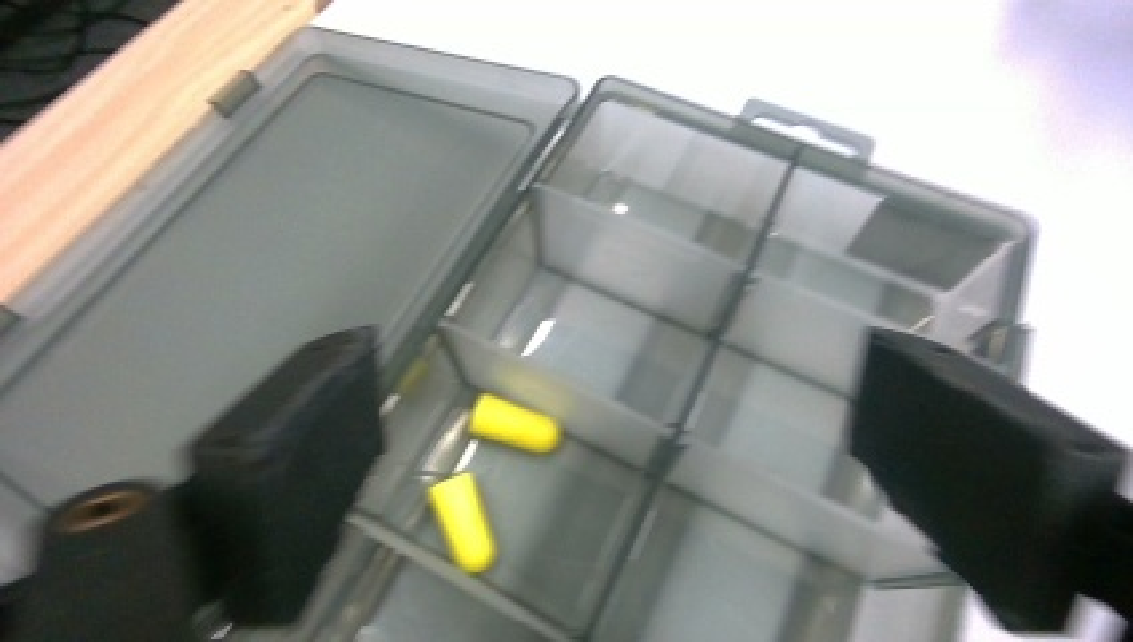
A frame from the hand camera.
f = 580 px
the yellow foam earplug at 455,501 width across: 12 mm
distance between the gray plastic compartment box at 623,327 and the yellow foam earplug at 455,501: 75 mm
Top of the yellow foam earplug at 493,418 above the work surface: 26 mm
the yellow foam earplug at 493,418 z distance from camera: 165 mm
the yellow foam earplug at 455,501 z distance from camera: 155 mm
